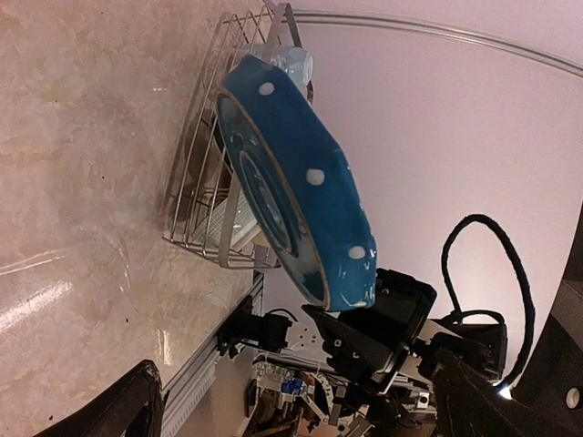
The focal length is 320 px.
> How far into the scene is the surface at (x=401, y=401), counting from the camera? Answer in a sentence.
From the viewpoint of this photo, the surface at (x=401, y=401) is 900 millimetres away.
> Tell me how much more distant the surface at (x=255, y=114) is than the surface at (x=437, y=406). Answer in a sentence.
The range offset of the surface at (x=255, y=114) beyond the surface at (x=437, y=406) is 66 millimetres.
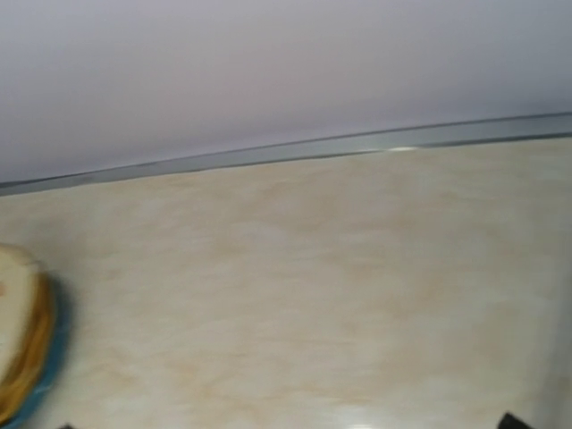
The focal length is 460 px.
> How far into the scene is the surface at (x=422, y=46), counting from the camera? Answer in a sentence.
From the viewpoint of this photo, the surface at (x=422, y=46) is 344 millimetres away.
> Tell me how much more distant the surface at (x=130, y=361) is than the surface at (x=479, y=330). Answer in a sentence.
The range offset of the surface at (x=130, y=361) beyond the surface at (x=479, y=330) is 85 millimetres.
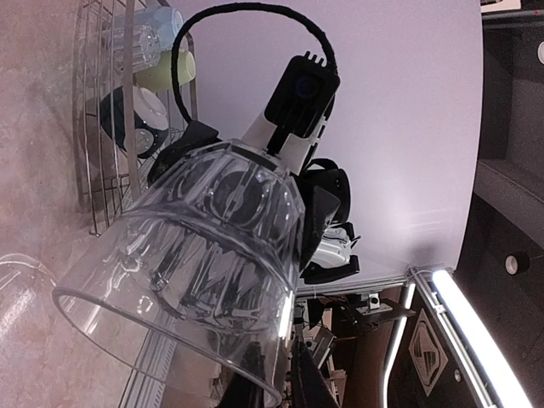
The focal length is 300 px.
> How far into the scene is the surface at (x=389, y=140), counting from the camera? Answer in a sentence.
From the viewpoint of this photo, the surface at (x=389, y=140) is 788 millimetres away.
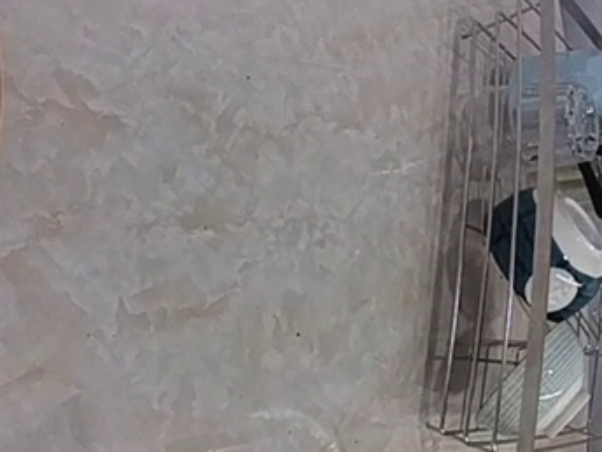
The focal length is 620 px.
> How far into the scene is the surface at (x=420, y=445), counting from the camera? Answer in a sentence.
From the viewpoint of this photo, the surface at (x=420, y=445) is 485 millimetres away.
